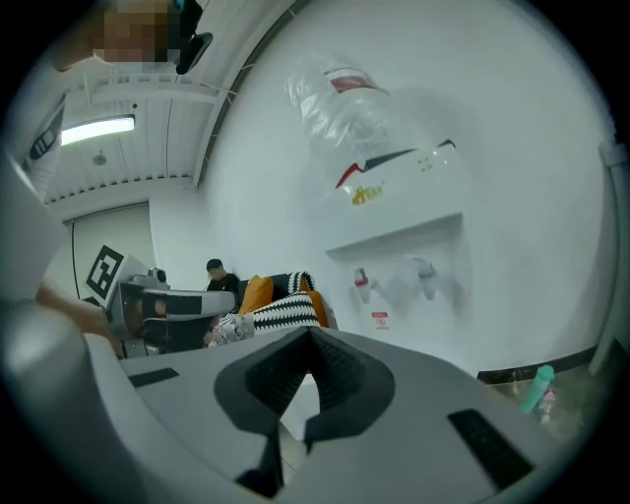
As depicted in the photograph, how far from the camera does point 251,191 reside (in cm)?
112.4

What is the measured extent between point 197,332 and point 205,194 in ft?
10.088

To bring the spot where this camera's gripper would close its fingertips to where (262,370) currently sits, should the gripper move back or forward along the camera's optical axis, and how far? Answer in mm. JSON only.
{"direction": "back", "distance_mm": 47}

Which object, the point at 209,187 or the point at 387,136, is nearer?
the point at 387,136

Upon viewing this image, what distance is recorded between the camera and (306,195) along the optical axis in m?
0.740

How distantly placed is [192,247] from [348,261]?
114.66 inches

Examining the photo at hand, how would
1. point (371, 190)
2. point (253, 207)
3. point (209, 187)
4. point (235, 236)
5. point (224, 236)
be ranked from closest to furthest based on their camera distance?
point (371, 190)
point (253, 207)
point (235, 236)
point (224, 236)
point (209, 187)

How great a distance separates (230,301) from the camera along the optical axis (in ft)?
0.512

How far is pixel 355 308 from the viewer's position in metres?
0.322

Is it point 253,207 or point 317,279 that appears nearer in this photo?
point 317,279

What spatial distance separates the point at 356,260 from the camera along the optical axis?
0.299 meters

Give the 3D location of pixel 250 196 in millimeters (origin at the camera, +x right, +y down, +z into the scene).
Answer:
(-517, -487, 1147)

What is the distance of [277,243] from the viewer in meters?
1.010

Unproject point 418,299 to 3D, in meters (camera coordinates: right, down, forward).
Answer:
(0.198, 0.084, 0.235)

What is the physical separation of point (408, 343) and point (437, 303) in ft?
0.365

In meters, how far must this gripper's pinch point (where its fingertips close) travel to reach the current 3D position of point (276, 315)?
0.539

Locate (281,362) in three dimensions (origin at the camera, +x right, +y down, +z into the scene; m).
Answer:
(-0.018, 0.062, 0.073)

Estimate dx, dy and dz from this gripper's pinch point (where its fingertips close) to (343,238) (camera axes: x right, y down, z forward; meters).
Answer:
(0.065, -0.082, 0.167)

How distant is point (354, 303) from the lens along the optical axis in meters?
0.321

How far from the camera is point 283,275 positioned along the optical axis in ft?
3.126

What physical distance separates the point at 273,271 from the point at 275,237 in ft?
0.901

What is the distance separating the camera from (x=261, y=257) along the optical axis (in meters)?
1.203

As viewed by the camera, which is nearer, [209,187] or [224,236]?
[224,236]

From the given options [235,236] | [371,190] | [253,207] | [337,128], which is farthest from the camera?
[235,236]

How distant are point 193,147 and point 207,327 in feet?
9.562

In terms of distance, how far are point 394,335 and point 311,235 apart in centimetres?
59.8

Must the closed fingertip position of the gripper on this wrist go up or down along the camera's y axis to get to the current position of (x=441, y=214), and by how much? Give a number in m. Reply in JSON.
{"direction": "up", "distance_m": 0.108}
